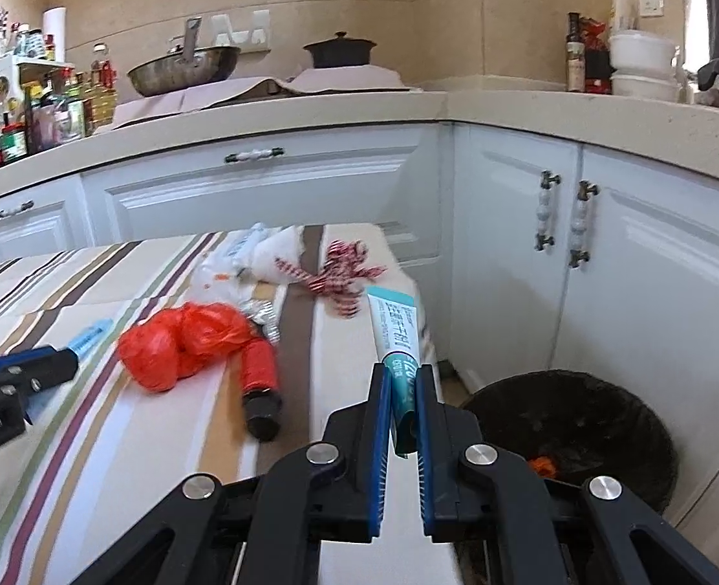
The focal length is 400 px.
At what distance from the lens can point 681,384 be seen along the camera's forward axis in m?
0.334

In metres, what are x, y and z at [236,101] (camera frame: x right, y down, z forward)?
(-0.259, -0.382, 0.722)

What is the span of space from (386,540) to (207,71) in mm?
1013

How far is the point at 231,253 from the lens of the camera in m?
0.404

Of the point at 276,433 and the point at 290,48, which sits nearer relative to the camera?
the point at 276,433

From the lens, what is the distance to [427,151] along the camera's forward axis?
817 millimetres

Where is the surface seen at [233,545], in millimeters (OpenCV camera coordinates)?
(-27, 51, 66)

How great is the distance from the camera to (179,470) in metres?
0.182

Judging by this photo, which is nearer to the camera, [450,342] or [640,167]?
[640,167]

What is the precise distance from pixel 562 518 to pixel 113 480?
0.706ft

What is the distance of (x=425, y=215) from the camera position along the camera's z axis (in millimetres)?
885

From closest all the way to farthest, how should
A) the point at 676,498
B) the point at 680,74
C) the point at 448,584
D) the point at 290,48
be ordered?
the point at 448,584
the point at 676,498
the point at 680,74
the point at 290,48

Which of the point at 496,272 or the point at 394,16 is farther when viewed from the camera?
the point at 394,16

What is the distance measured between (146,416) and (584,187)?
50.9 centimetres

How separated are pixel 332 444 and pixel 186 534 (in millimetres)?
42

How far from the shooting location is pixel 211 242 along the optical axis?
513 millimetres

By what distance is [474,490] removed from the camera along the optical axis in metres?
0.071

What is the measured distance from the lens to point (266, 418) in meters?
0.195

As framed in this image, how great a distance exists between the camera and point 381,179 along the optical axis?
2.708ft

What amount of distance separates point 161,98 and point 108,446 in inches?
34.87

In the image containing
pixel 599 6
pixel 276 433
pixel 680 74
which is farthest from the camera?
pixel 599 6

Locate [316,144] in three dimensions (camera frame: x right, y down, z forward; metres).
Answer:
(-0.091, -0.295, 0.762)

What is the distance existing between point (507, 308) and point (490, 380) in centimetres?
21.2
